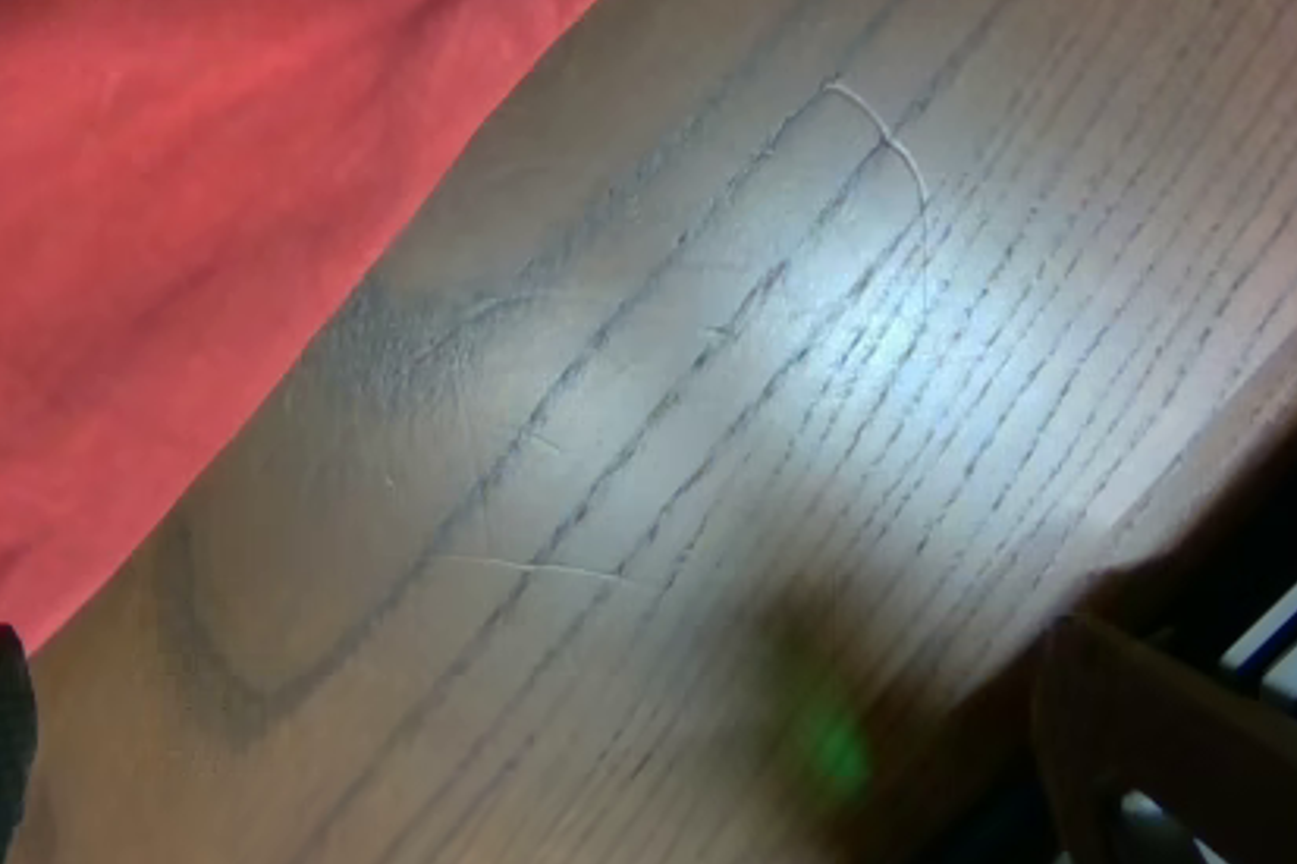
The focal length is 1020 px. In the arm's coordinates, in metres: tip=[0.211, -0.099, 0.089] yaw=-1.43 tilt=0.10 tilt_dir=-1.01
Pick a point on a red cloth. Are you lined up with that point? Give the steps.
Red cloth: at (26, 51)
Going straight down, the gripper lands at: (479, 307)
Gap right in the image ≈ -0.073 m
Gap up in the image ≈ 0.049 m
Image right, in the arm's axes = (cos(yaw), sin(yaw)) = (cos(-1.43), sin(-1.43)) = (0.140, -0.990)
Image up, in the arm's axes = (-sin(yaw), cos(yaw)) = (0.990, 0.140)
Move = gap right × image right + gap up × image up = -0.073 × (0.140, -0.990) + 0.049 × (0.990, 0.140) = (0.038, 0.079) m
Target = tip + move = (0.211, -0.099) + (0.038, 0.079) = (0.249, -0.020) m
Distance to move = √(0.038² + 0.079²) = 0.088 m
Lined up (within 0.02 m)? 0.088 ≥ 0.02, so no
